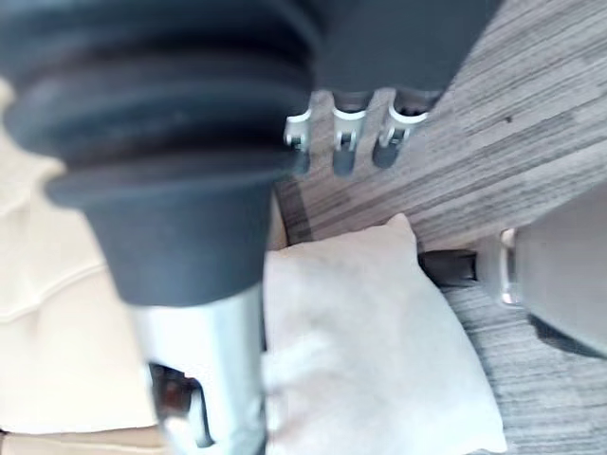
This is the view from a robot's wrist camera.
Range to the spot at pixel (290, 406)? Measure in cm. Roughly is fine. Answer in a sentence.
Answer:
The depth of the spot at pixel (290, 406) is 28 centimetres.
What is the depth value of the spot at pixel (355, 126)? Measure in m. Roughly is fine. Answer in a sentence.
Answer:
The distance between the lens and the spot at pixel (355, 126) is 0.16 metres.
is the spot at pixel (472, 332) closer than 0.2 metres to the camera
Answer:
no
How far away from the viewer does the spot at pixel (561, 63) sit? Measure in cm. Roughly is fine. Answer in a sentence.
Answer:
Along the camera's viewing axis, the spot at pixel (561, 63) is 44 centimetres out.
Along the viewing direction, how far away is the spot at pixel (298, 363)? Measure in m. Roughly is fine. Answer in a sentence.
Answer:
The spot at pixel (298, 363) lies at roughly 0.29 metres from the camera.
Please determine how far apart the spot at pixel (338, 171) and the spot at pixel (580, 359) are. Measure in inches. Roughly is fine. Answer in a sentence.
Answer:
The 3D distance between the spot at pixel (338, 171) and the spot at pixel (580, 359) comes to 19 inches.
